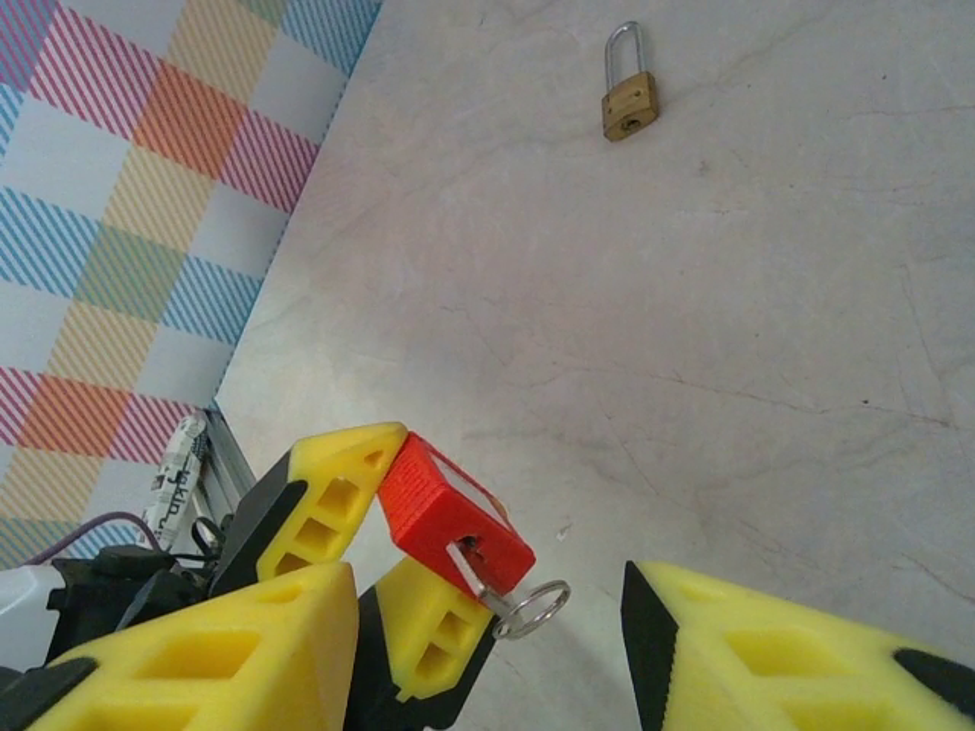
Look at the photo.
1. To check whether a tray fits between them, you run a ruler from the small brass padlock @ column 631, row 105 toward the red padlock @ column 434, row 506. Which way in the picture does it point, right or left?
Left
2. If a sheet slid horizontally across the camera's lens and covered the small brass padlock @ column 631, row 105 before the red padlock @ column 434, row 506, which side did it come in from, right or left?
Right
